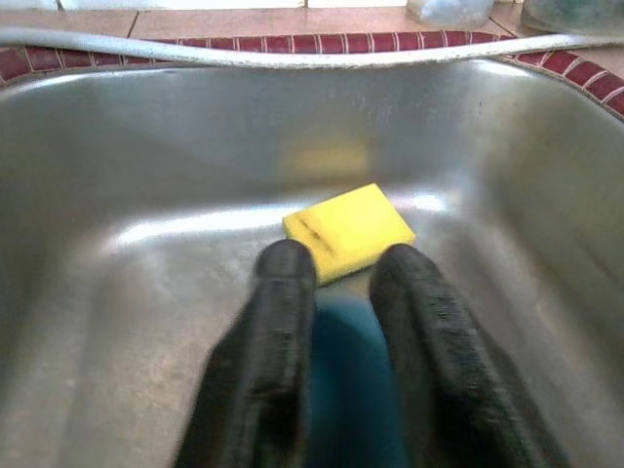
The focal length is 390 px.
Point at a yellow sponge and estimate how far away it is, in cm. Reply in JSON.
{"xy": [347, 229], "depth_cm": 33.0}
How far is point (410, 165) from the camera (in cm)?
34.7
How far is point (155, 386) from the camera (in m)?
0.270
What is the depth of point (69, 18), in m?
0.286
